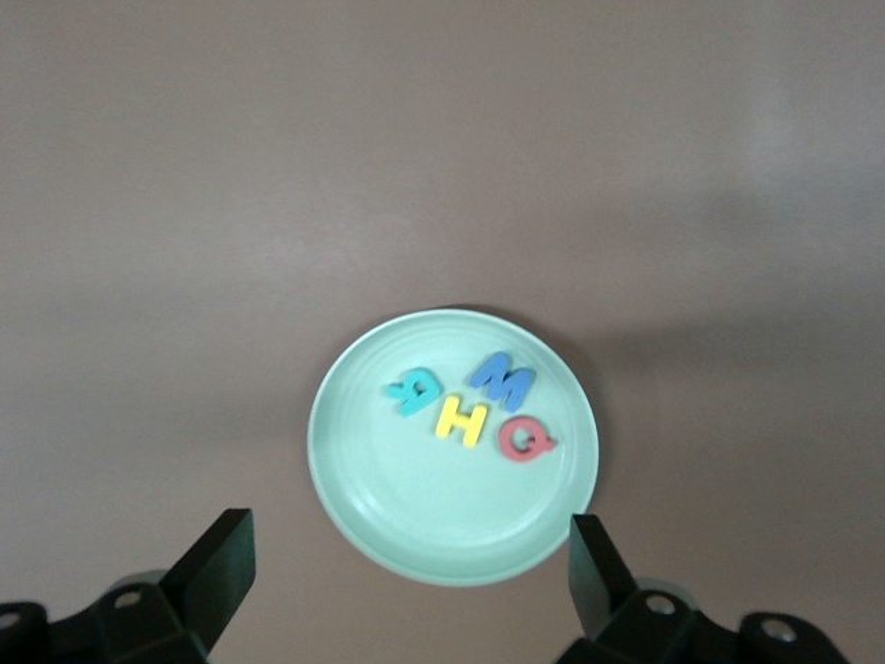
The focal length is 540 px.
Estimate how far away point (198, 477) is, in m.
0.42
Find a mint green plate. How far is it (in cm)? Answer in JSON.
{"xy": [447, 512], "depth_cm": 39.7}
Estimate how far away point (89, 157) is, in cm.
38.4
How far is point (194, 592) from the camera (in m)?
0.12
